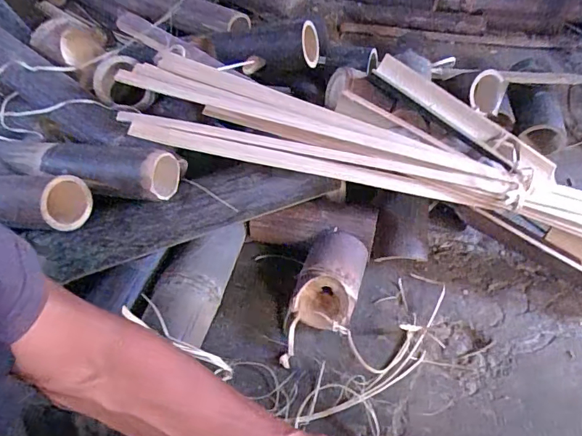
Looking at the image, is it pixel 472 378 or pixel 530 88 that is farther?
pixel 530 88

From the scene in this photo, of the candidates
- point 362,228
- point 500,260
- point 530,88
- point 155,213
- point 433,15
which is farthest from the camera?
point 433,15

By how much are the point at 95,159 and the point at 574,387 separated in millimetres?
662

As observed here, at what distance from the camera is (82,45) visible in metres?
0.769

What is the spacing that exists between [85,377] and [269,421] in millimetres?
157

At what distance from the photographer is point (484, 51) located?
112.2cm

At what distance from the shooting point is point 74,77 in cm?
65.7

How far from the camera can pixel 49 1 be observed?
3.593 feet

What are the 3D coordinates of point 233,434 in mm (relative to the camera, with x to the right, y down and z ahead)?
(-48, 183, 385)

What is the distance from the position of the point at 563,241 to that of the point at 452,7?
77.2cm

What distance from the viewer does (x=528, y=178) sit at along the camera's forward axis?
0.579 meters

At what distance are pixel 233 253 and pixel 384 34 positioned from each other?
956 mm

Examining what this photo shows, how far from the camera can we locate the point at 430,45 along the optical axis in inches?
43.72

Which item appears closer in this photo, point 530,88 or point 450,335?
point 450,335

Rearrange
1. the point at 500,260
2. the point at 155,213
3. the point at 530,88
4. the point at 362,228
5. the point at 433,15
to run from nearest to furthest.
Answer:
the point at 155,213 < the point at 362,228 < the point at 500,260 < the point at 530,88 < the point at 433,15

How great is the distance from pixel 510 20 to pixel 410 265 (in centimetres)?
89.5

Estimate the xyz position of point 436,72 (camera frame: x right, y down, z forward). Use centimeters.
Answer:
(26.9, -26.9, 81.5)

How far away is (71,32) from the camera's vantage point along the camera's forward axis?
76.9 cm

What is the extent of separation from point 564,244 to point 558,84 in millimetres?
348

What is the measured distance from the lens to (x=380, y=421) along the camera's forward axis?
20.85 inches

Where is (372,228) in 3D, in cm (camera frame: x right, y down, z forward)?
(11.3, 1.4, 61.8)

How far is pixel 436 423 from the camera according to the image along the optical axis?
0.528m

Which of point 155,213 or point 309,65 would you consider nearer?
point 155,213
